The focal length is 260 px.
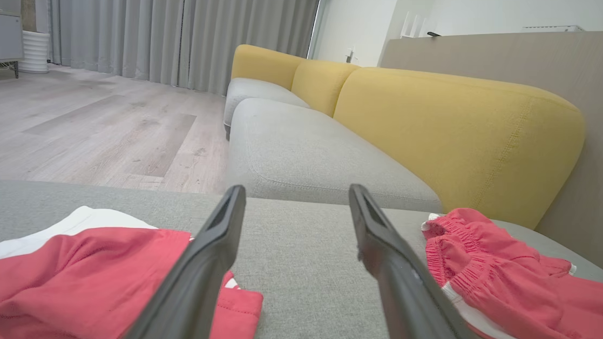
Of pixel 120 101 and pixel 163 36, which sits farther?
pixel 163 36

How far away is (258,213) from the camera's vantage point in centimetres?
36.3

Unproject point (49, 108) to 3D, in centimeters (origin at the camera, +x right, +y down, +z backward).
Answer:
(-155.9, -37.8, -155.1)

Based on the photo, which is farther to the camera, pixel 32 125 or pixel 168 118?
pixel 168 118

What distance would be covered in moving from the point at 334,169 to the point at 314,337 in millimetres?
493

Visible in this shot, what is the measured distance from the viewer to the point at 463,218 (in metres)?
0.371

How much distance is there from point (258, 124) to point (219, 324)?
31.58 inches

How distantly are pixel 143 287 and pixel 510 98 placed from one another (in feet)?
2.837

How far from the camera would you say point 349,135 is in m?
1.120

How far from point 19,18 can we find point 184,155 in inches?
75.63

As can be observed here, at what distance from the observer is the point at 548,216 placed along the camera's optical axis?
0.783 meters

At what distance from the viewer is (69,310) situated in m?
0.119

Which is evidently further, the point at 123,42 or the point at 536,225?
the point at 123,42

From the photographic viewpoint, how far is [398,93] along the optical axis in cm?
108.9

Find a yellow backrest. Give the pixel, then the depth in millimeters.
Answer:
[463,128], 769 millimeters

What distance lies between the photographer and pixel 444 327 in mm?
55

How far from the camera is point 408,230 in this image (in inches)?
15.82

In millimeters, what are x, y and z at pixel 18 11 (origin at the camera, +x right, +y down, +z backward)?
(-2421, -1363, -2064)
